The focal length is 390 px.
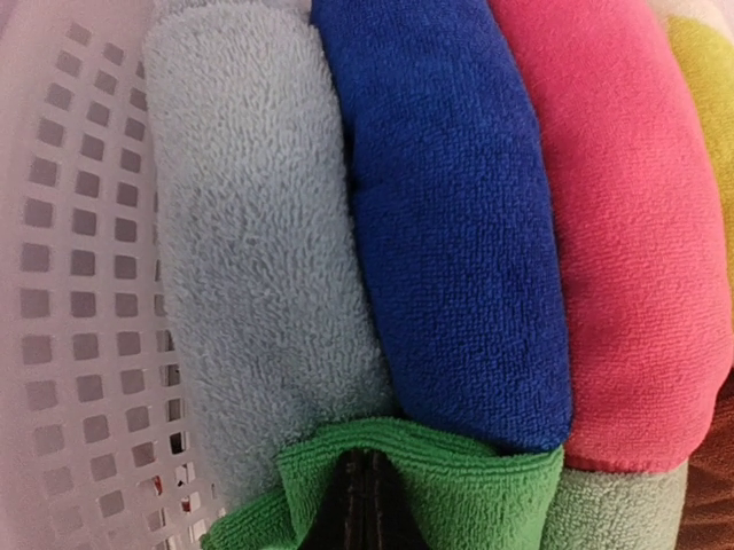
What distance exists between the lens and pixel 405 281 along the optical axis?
0.266 feet

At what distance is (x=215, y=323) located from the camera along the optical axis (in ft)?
0.279

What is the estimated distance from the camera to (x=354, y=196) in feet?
0.294

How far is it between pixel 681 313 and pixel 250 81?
112mm

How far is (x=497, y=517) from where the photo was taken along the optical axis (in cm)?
6.8

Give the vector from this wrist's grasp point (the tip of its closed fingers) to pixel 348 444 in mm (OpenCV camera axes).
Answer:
(-4, -11, -9)

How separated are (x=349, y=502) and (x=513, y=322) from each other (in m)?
0.049

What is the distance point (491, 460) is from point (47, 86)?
0.141 meters

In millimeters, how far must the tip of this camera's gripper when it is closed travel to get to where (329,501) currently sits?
27

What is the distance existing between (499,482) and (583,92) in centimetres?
9.5

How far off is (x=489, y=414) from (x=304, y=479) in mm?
45

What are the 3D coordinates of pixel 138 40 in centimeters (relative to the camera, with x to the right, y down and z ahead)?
(-7.1, -7.2, 9.4)

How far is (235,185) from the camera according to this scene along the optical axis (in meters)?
0.083

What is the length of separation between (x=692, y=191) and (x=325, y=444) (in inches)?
4.27

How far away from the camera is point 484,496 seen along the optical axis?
0.226 ft

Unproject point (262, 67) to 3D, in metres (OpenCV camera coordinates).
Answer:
(-0.024, -0.048, 0.083)

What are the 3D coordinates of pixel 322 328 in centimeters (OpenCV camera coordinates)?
(-0.9, 1.3, 8.6)

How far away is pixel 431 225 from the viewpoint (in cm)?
7.8

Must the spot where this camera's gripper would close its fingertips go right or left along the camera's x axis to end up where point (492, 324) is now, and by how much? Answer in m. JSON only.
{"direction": "right", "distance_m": 0.025}

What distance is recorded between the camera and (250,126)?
0.082 m

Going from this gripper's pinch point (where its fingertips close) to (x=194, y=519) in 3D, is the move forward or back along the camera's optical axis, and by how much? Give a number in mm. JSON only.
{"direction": "forward", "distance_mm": 19}

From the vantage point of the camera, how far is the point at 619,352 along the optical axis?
7.5 centimetres
